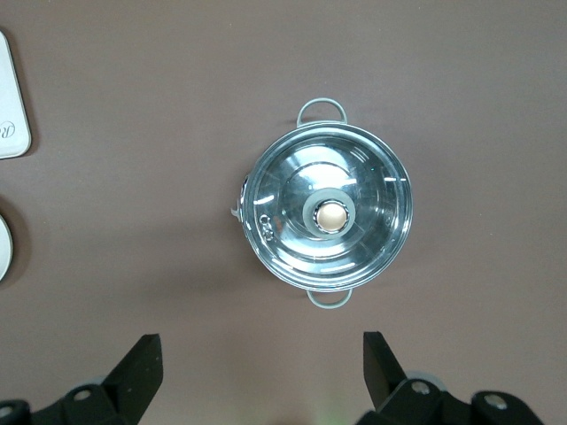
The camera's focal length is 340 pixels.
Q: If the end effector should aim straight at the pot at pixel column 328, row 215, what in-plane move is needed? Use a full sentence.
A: To aim the arm at the pot at pixel column 328, row 215, jog it 6.8 centimetres right and 2.5 centimetres up.
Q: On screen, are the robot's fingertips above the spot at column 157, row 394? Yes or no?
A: Yes.
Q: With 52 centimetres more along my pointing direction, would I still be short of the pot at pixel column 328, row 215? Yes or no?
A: No.
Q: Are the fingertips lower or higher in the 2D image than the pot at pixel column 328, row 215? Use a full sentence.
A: The fingertips are lower in the 2D image.
